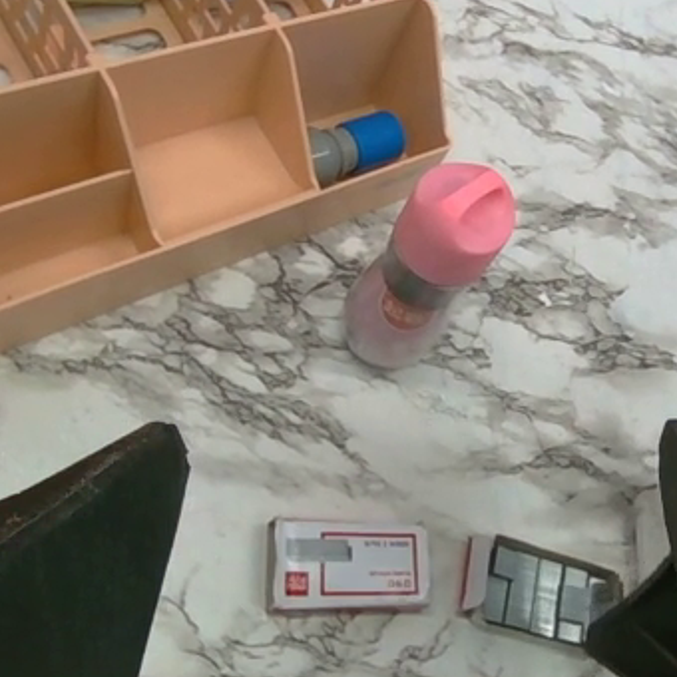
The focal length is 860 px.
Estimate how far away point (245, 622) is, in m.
0.360
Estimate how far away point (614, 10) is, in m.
0.614
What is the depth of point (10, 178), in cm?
36.2
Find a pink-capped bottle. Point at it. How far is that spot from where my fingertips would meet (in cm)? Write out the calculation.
Where the fingertips would meet: at (419, 444), depth: about 14.9 cm
Pink-capped bottle: at (456, 220), depth: about 32.2 cm
Forward = object depth - fingertip depth = 32.2 - 14.9 = 17.3 cm
Right of the fingertips: about 0.5 cm
Down from the fingertips: about -6.2 cm
Distance = sqrt(forward^2 + right^2 + down^2) = sqrt(17.3^2 + 0.5^2 + (-6.2)^2) = 18.4 cm
